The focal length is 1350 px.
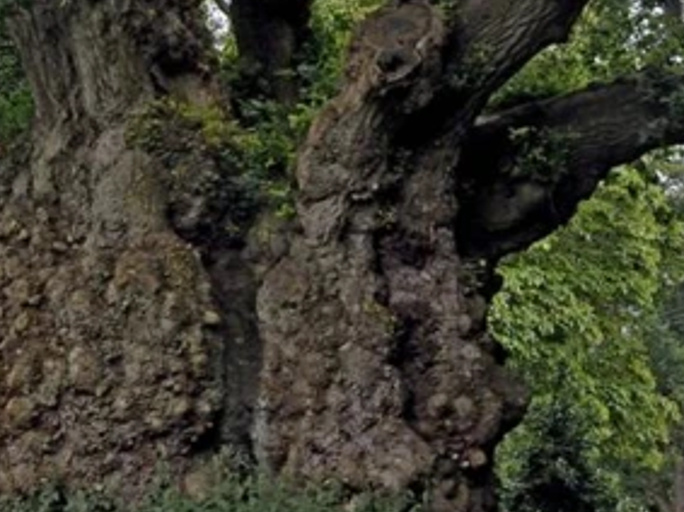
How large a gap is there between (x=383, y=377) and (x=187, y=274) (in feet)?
5.27

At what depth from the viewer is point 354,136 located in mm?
9423

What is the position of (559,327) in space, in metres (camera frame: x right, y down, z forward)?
(3.14, 1.02, 20.03)

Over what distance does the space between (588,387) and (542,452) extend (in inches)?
143

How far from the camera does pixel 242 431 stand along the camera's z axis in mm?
9370

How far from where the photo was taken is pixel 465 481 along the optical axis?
908 cm

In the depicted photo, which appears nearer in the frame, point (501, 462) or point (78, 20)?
point (78, 20)

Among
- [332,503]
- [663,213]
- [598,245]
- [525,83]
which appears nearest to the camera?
[332,503]

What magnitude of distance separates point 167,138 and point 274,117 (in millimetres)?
945

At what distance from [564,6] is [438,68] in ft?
3.30

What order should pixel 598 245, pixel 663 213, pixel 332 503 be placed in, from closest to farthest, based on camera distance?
pixel 332 503, pixel 663 213, pixel 598 245

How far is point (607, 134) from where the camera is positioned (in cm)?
1012

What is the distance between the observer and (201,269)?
967 cm

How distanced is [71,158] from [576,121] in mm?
3808

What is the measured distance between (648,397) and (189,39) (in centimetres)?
1622

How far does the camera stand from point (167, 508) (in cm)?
876

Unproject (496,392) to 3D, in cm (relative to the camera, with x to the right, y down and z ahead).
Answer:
(105, 93, 940)

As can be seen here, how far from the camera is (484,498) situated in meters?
9.36

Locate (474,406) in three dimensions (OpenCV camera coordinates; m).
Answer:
(0.88, 1.00, 9.20)

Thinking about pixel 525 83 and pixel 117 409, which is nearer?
pixel 117 409

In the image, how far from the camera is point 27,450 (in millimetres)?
9522

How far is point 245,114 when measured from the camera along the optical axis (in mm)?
10893

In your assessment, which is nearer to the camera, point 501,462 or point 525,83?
point 525,83
